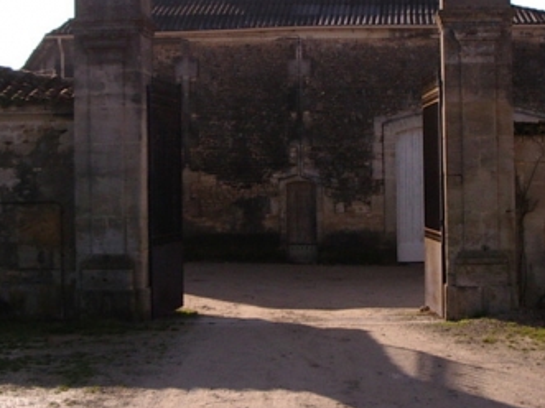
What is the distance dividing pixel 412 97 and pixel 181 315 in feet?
31.7

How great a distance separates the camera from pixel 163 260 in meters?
10.9

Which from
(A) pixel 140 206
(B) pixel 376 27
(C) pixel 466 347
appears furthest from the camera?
(B) pixel 376 27

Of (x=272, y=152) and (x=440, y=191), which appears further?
(x=272, y=152)

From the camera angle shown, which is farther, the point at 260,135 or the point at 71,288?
the point at 260,135

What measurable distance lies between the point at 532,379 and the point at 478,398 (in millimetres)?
785

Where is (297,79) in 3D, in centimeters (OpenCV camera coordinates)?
(51, -257, 1964)

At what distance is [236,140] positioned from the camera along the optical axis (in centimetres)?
1997

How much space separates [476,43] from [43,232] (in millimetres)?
5122

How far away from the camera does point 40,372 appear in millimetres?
8196

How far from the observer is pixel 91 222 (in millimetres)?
10340

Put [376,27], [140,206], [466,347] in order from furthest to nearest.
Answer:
1. [376,27]
2. [140,206]
3. [466,347]

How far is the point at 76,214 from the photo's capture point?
34.1 ft

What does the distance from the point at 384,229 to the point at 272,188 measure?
8.03ft

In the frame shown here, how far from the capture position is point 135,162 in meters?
10.3

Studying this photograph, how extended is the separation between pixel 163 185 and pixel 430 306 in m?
3.34

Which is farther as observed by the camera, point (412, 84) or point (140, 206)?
point (412, 84)

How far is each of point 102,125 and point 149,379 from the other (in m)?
3.40

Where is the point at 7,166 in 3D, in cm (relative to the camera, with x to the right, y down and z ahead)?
(-294, -42, 1086)

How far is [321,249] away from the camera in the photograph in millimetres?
19565

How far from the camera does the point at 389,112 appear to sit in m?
19.4

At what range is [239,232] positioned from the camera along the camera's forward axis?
65.2 feet

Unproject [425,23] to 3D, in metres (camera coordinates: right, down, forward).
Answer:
(3.09, -3.64, 18.99)
